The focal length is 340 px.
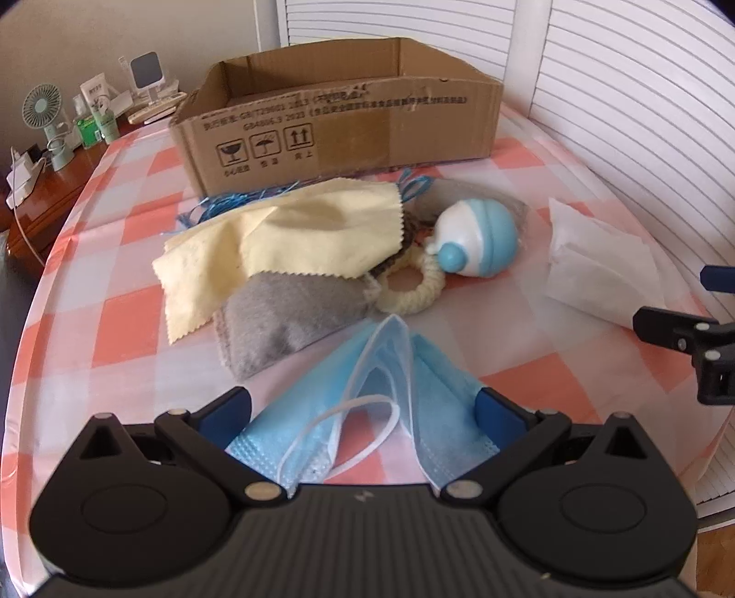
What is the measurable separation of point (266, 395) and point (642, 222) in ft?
1.576

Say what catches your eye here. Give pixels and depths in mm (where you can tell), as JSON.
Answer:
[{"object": "blue face mask", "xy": [450, 395], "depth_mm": 140}, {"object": "open cardboard box", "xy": [340, 134], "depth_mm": 223}, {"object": "yellow cloth", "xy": [276, 239], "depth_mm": 165}, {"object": "grey felt pouch", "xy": [285, 322], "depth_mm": 158}, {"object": "cream knitted ring", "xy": [409, 285]}, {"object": "small fan", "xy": [46, 120]}]

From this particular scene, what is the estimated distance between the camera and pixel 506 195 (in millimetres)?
231

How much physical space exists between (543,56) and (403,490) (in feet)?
1.641

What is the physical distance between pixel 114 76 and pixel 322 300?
3.103ft

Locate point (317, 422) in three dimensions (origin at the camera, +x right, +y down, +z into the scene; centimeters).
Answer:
(-1.9, 4.6, 13.4)

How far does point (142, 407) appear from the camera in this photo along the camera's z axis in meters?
0.153

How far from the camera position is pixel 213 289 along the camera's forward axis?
18.1 cm

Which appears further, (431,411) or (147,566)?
(431,411)

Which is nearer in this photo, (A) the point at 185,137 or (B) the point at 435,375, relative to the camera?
(B) the point at 435,375

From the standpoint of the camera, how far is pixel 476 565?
0.040 meters

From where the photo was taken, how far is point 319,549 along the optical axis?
0.044 metres

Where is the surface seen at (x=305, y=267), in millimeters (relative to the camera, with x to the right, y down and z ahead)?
(-28, -20, 161)

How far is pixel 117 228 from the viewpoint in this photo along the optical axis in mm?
239

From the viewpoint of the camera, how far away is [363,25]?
53.7 cm

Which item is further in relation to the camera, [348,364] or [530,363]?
[530,363]

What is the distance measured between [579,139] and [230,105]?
0.457 metres

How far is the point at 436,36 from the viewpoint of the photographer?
1.452 feet
